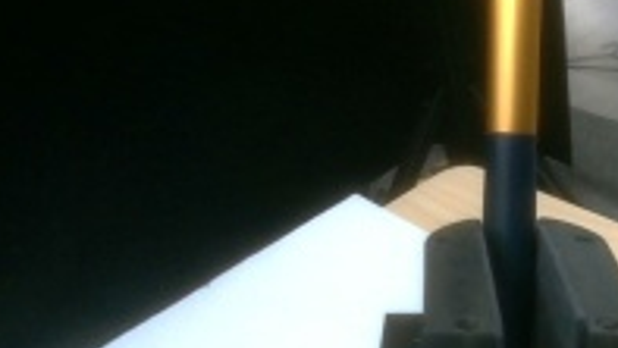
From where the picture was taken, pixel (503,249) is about 3 in away.
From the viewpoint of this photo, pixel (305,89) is 42 in away.
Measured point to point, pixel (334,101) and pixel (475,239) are 40 in apart.
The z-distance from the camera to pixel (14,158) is 33 in.
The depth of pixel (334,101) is 43 in.
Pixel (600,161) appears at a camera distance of 72 in.
